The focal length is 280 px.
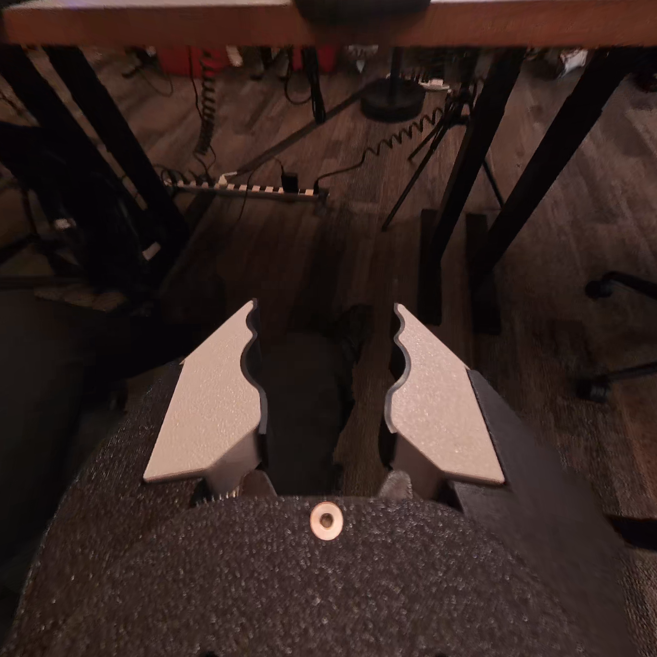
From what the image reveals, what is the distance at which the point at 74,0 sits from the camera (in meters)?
0.329

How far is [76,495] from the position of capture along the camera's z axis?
0.186ft

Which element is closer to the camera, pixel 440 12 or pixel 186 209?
pixel 440 12

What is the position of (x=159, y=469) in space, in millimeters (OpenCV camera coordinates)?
(-38, 31, 61)

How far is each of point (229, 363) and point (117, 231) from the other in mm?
1154

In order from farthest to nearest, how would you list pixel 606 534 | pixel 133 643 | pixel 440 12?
pixel 440 12
pixel 606 534
pixel 133 643

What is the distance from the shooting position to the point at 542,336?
87.6cm

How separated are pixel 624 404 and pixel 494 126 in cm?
81.6

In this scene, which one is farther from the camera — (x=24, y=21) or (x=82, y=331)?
(x=24, y=21)

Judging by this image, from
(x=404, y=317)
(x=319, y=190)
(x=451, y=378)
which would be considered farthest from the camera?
(x=319, y=190)

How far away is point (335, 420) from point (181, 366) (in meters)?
0.196

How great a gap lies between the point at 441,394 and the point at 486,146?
0.805 m

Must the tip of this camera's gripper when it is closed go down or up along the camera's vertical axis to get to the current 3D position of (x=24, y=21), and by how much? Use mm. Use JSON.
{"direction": "up", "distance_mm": 356}

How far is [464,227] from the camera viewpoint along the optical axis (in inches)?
44.66

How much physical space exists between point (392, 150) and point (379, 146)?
0.272 ft

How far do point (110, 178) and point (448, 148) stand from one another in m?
1.493

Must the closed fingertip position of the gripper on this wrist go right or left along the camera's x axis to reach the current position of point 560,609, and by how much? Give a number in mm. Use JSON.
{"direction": "right", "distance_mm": 34}

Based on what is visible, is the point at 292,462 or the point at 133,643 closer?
the point at 133,643

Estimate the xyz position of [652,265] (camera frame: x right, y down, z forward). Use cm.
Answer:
(117.4, -23.0, 99.8)

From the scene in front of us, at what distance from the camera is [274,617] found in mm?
39

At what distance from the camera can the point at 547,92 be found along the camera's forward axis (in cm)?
166.7

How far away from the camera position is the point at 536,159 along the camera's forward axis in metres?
0.690

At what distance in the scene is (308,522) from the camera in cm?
4.9

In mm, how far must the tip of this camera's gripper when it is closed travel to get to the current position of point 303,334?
191

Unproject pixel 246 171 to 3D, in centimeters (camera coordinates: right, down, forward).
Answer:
(-41.5, -79.3, 139.0)

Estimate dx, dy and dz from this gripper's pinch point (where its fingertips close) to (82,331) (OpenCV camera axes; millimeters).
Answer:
(-272, 18, 152)

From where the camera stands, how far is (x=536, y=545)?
1.96 inches
